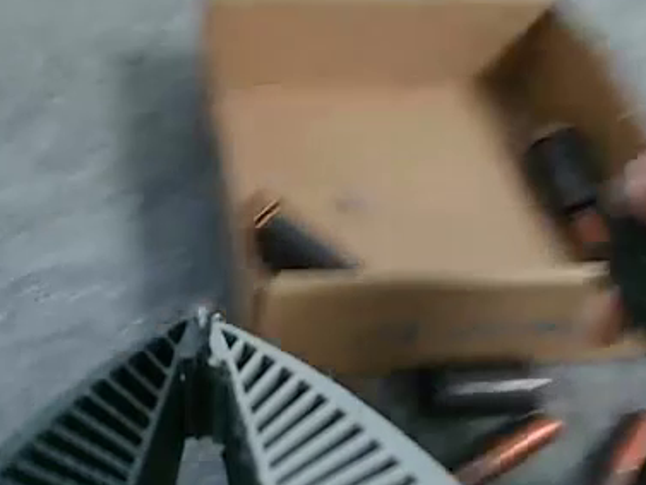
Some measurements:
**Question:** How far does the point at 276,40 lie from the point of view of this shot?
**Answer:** 32.3 cm

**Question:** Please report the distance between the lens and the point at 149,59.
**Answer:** 36.1 cm

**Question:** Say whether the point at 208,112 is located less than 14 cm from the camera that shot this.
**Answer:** no

